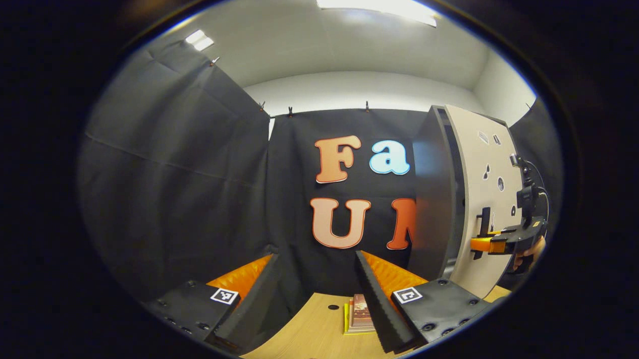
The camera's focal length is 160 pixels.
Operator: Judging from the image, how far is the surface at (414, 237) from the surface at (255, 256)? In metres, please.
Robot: 0.801
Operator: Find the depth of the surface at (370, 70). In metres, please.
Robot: 1.651
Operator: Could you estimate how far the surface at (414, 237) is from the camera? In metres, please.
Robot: 0.562
